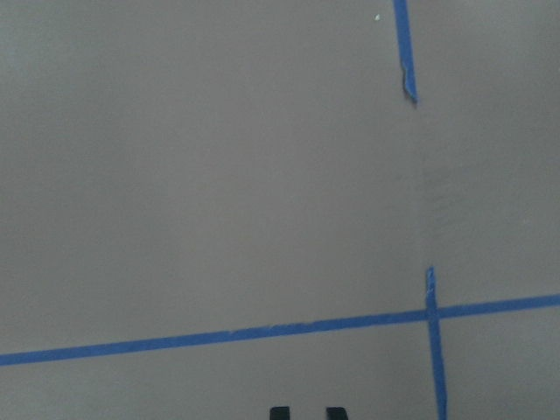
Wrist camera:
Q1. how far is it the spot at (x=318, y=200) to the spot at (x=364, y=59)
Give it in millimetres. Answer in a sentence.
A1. Measured point to point, the spot at (x=318, y=200) and the spot at (x=364, y=59) are 113mm apart.

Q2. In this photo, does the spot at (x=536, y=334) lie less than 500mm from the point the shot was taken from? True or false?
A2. true

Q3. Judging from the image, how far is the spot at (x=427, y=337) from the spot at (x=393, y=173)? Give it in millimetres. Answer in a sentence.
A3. As the crow flies, the spot at (x=427, y=337) to the spot at (x=393, y=173) is 134mm.

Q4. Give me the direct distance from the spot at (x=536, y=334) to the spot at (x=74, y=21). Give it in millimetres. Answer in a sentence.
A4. The distance of the spot at (x=536, y=334) from the spot at (x=74, y=21) is about 438mm.

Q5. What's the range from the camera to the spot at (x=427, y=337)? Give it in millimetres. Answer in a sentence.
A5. By my estimate, the spot at (x=427, y=337) is 326mm from the camera.

